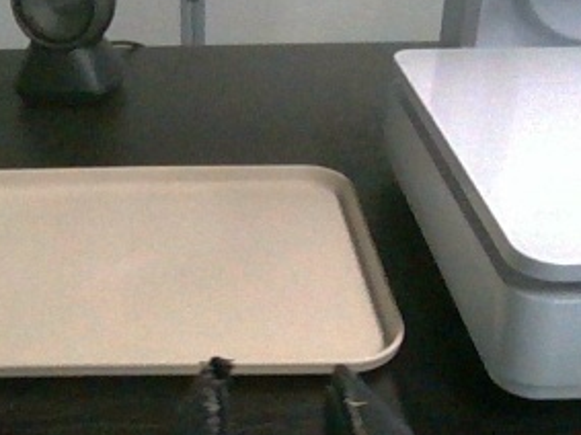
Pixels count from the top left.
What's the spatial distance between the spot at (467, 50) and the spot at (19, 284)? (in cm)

34.7 cm

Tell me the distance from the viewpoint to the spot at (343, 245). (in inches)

20.8 in

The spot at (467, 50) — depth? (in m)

0.596 m

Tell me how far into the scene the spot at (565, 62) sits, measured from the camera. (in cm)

58.2 cm

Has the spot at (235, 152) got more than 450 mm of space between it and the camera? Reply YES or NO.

YES

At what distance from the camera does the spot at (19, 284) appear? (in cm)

47.9 cm

